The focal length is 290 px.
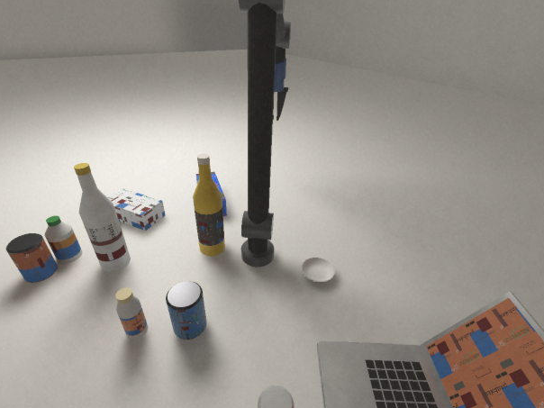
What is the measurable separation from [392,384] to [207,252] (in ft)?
1.782

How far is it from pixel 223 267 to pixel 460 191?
103.3cm

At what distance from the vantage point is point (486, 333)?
1.758ft

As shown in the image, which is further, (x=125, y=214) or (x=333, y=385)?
(x=125, y=214)

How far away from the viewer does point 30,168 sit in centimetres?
124.5

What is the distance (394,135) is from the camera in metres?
1.751

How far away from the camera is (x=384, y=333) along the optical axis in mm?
666

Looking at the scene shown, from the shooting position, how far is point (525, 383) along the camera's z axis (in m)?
0.459

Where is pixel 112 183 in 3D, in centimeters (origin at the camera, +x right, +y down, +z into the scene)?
(-65.0, -8.4, 117.0)

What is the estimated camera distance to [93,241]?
727mm

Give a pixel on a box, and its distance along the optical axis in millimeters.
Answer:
(137,208), 924 millimeters

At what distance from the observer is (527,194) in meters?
1.214

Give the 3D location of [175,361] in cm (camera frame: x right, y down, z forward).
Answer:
(-19.8, 32.2, 59.5)

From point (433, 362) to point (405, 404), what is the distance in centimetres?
11.1

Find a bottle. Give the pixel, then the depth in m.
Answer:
[131,314], 0.587 m

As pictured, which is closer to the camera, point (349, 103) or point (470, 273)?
point (470, 273)

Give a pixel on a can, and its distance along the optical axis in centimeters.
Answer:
(186, 309), 57.6 centimeters

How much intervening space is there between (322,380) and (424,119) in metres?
2.006

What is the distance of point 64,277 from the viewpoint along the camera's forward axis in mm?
762

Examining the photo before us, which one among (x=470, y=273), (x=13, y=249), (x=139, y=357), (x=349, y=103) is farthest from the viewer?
(x=349, y=103)
